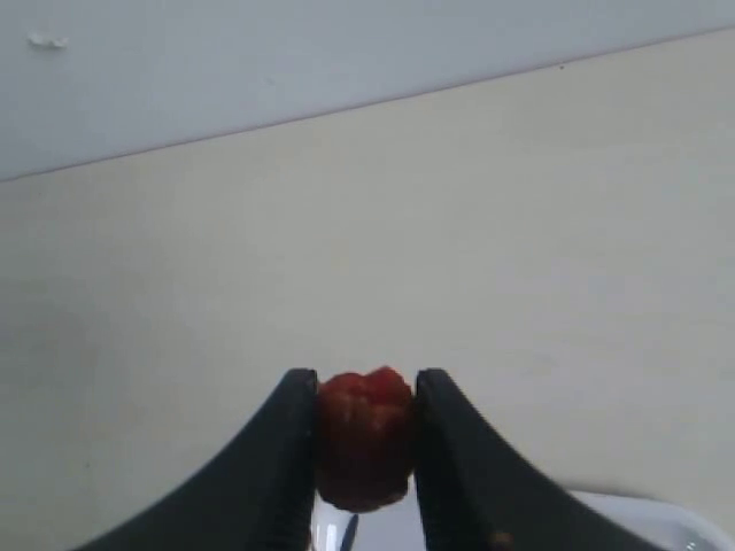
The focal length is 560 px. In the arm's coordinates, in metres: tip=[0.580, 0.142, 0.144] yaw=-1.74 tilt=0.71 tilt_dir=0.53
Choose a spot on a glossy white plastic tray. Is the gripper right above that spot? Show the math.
Glossy white plastic tray: pixel (672, 527)
Spot straight below the gripper: (363, 403)
Gap right in the image ≈ 0.055 m
Gap up in the image ≈ -0.056 m
Image right, in the arm's axes = (cos(yaw), sin(yaw)) = (cos(-1.74), sin(-1.74)) = (-0.168, -0.986)
Image up, in the arm's axes = (-sin(yaw), cos(yaw)) = (0.986, -0.168)
Move = gap right × image right + gap up × image up = 0.055 × (-0.168, -0.986) + (-0.056) × (0.986, -0.168) = (-0.064, -0.045) m
Goal = tip + move = (0.580, 0.142) + (-0.064, -0.045) = (0.516, 0.097) m
Distance to move = √((-0.064)² + (-0.045)²) = 0.078 m
Lined up (within 0.02 m)? 0.078 ≥ 0.02, so no
